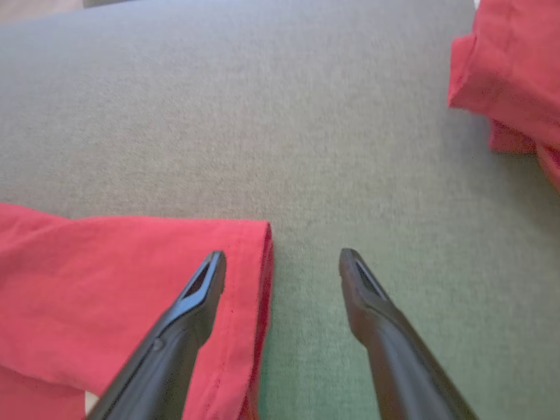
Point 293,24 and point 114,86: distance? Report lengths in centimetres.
16.8 centimetres

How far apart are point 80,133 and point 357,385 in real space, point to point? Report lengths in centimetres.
26.8 centimetres

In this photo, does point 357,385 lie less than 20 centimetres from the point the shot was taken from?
yes

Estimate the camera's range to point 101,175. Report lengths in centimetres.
21.0 centimetres

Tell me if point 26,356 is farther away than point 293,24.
no

